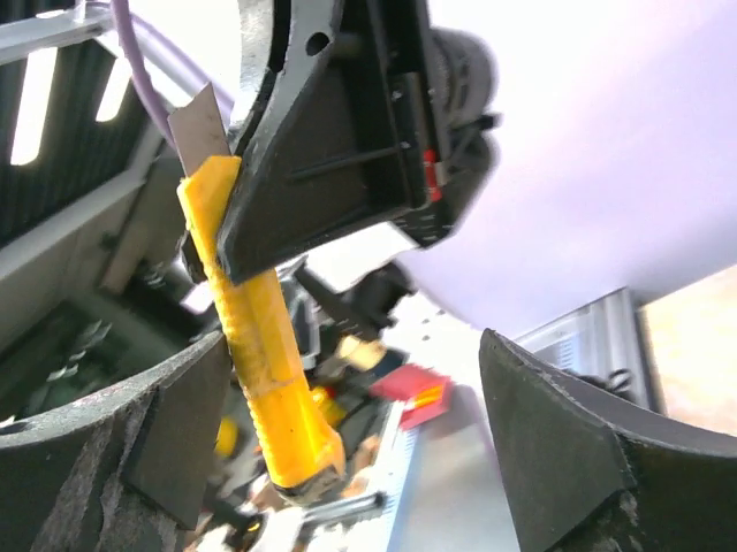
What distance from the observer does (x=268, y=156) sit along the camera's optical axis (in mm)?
135

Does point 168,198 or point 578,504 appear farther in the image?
point 168,198

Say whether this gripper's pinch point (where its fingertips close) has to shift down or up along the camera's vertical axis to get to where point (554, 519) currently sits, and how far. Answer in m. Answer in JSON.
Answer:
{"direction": "down", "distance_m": 0.029}

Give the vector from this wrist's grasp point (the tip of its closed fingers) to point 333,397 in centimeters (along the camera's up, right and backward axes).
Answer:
(-80.0, -24.1, -300.0)

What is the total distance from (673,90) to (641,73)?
4.4cm

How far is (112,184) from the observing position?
4.268m

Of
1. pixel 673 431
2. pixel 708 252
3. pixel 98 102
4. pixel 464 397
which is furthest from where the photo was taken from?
pixel 98 102

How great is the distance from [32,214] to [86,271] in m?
1.025

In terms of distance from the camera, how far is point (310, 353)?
745 mm

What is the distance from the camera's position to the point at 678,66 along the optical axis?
20.94 inches

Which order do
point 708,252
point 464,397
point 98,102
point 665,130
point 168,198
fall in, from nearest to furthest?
point 665,130
point 708,252
point 464,397
point 98,102
point 168,198

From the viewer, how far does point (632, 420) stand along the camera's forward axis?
0.080 m

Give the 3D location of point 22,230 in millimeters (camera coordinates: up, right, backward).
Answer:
(425, -2978, -3839)

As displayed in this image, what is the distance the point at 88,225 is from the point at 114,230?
34.9 cm

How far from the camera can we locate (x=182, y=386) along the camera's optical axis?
10.5cm

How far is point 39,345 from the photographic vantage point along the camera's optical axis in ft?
14.680

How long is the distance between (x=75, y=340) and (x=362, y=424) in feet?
11.351

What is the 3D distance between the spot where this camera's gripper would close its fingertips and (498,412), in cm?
4.9

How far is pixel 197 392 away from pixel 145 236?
16.729 feet

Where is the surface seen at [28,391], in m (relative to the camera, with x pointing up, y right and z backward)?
(-1.085, -3.298, -4.323)

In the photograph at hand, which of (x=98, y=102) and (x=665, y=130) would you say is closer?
(x=665, y=130)

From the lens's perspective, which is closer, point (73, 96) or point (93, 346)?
point (73, 96)

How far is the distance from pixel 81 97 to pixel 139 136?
1.034m

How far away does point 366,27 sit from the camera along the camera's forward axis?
0.496 feet

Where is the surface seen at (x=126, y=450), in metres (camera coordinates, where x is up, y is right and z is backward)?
(-0.031, -0.044, -0.081)

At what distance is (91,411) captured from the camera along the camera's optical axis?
0.082m

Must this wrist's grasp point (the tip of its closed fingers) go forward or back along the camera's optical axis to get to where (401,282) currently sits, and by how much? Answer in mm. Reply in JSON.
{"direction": "forward", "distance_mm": 373}
